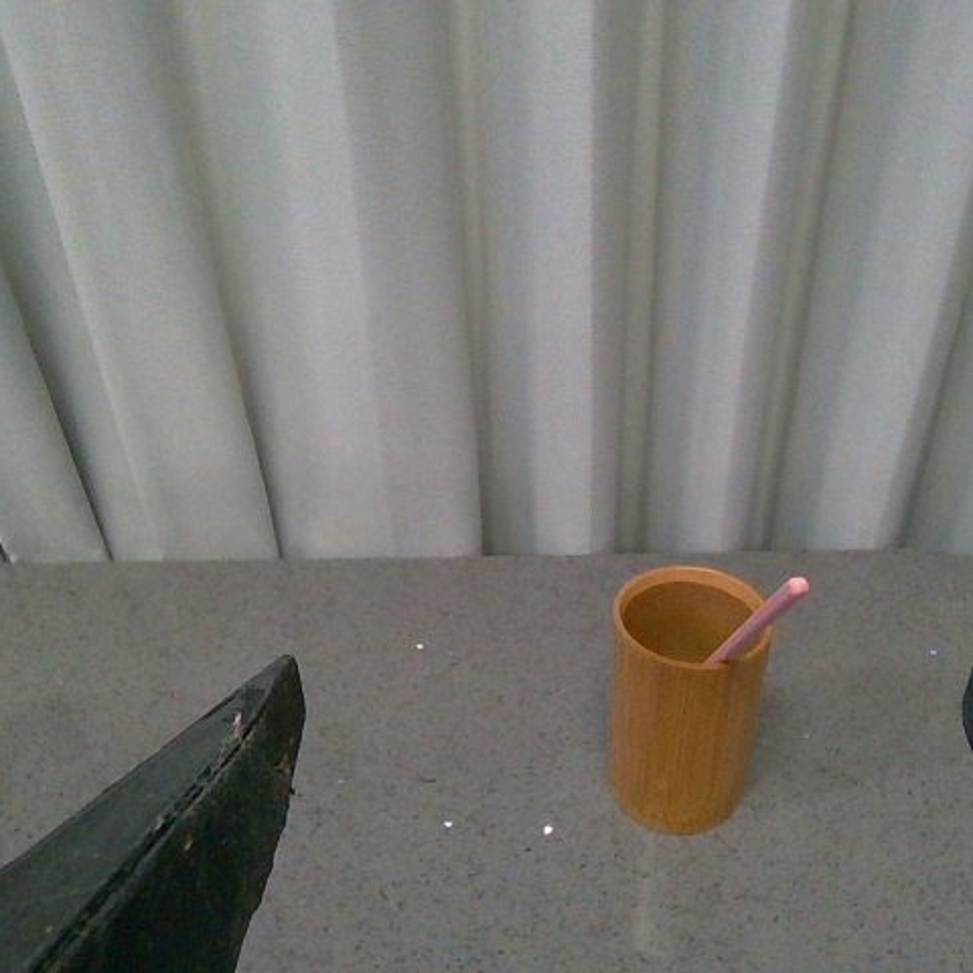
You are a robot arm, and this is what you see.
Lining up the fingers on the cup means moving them 5.6 centimeters right and 22.0 centimeters down.
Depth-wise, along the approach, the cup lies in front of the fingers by 21.5 centimeters.
